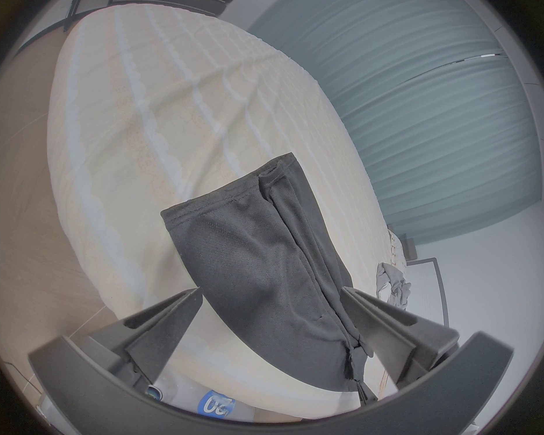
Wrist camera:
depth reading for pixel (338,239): 327 mm
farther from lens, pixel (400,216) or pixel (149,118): pixel (400,216)
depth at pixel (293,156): 257 mm
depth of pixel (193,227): 122 mm
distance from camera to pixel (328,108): 781 mm
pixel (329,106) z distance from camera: 845 mm
